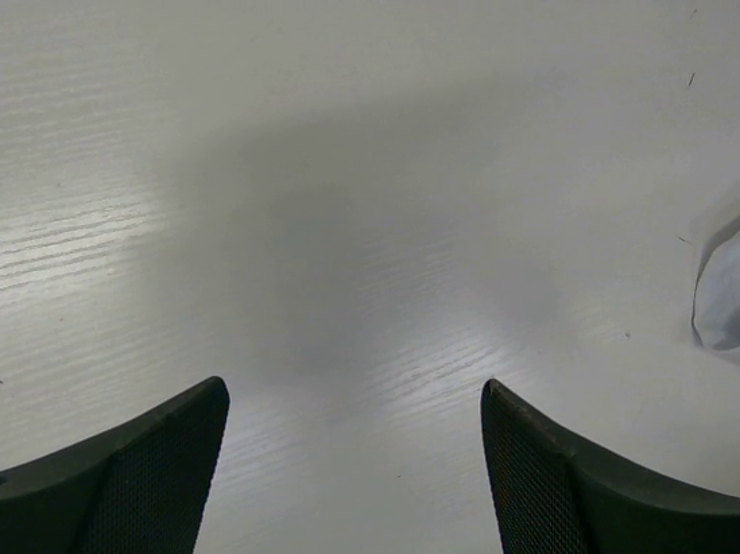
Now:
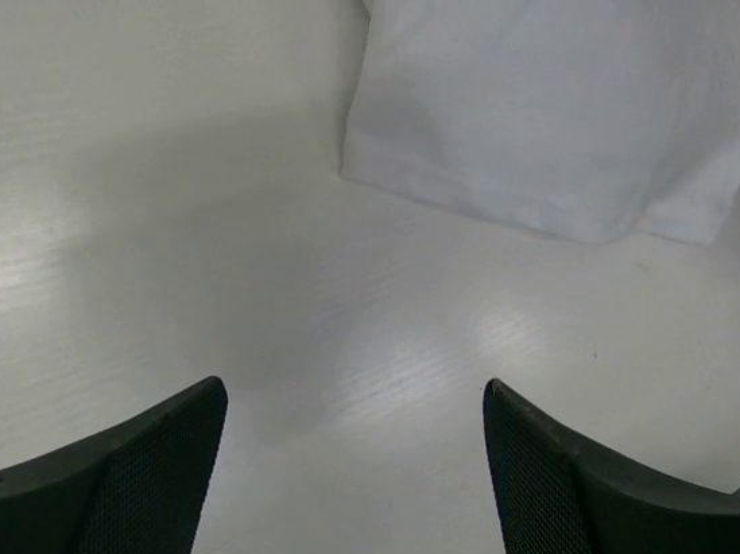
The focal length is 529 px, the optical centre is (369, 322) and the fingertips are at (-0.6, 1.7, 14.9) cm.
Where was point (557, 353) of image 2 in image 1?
[592, 338]
